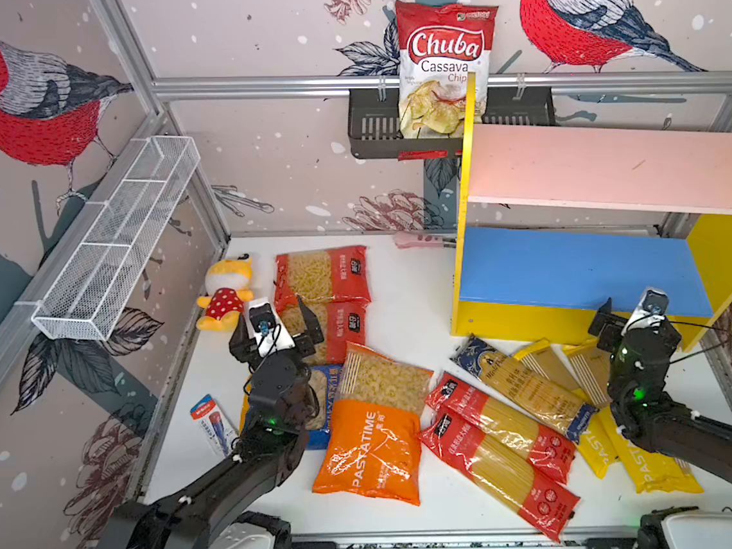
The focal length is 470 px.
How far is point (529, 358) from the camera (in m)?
0.965
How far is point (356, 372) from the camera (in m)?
0.891
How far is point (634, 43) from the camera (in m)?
0.917
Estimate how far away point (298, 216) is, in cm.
124.4
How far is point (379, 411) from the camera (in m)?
0.849
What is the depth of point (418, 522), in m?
0.797
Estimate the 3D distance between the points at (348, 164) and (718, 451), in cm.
91.7
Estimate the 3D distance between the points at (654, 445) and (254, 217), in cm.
104.0
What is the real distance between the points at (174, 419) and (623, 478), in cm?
85.2
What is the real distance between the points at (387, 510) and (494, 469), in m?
0.198
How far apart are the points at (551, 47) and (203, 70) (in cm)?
70.0
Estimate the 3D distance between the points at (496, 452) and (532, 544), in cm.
15.2
